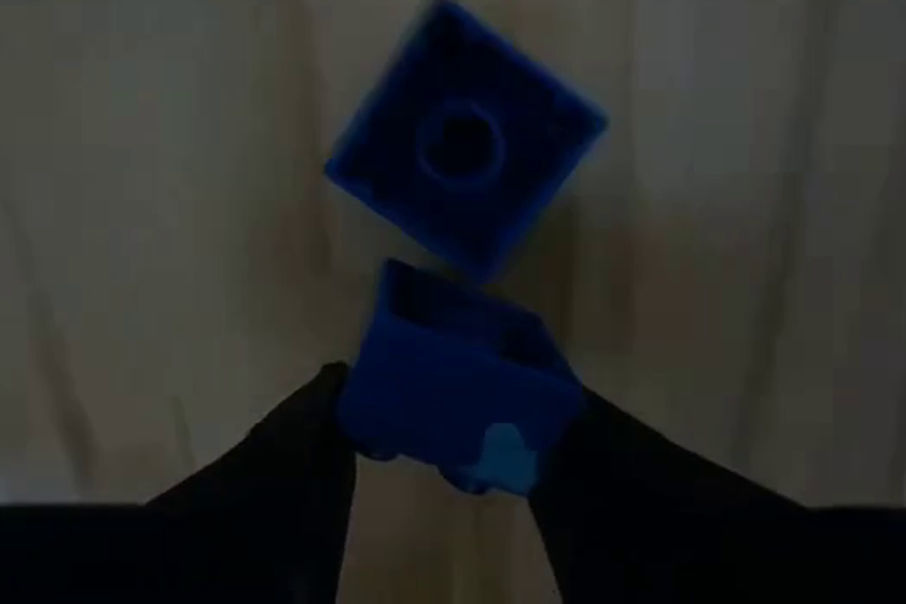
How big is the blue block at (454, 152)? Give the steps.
Physical size ≈ 3.0 cm
Edges: (400, 226), (524, 58)
Size in the image = √((524 - 400)² + (226 - 58)²) = 209 px
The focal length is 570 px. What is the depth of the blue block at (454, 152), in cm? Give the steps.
Distance from the camera = focal length × physical size / size in the image = 570 × 3.0 / 209 = 8.2 cm
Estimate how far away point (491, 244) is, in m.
0.087
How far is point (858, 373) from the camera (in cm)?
11.1
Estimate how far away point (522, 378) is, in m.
0.079
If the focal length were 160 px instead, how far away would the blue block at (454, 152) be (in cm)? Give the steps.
Distance from the camera = focal length × physical size / size in the image = 160 × 3.0 / 209 = 2.3 cm
